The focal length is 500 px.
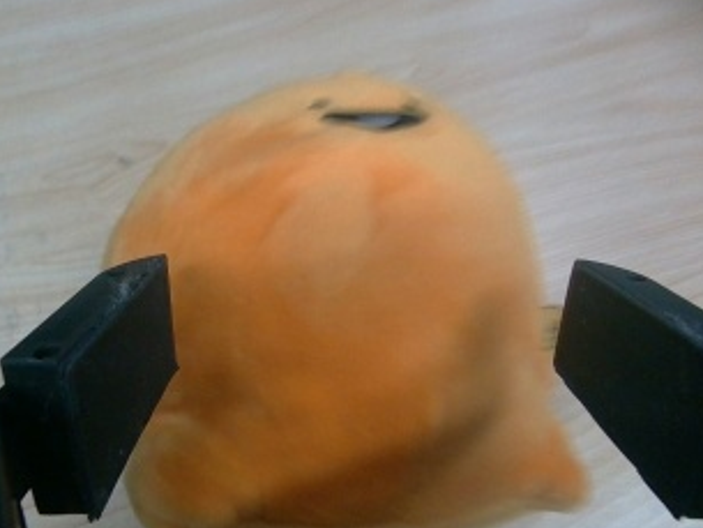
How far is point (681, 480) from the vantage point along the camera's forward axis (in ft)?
0.249

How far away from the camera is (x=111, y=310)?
0.078 m

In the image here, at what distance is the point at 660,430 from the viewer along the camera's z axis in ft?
0.262

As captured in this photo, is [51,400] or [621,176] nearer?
[51,400]

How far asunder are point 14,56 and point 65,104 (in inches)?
2.32

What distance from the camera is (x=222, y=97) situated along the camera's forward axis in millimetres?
269

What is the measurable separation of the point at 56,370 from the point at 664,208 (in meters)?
0.258

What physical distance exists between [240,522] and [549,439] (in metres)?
0.113

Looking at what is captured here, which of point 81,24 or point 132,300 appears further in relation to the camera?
point 81,24

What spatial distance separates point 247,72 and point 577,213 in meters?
0.187

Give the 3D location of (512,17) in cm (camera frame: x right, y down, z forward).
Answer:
(9.7, -14.9, 30.9)

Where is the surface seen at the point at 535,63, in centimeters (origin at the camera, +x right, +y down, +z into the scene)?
(10.3, -11.3, 28.8)

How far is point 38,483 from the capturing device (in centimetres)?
6.7

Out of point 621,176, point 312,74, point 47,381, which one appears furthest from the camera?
point 312,74

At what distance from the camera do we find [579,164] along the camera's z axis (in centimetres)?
25.2

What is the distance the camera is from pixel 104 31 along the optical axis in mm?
295

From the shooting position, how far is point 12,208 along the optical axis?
9.03 inches

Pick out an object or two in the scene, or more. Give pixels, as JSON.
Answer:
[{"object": "toy", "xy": [339, 317]}]
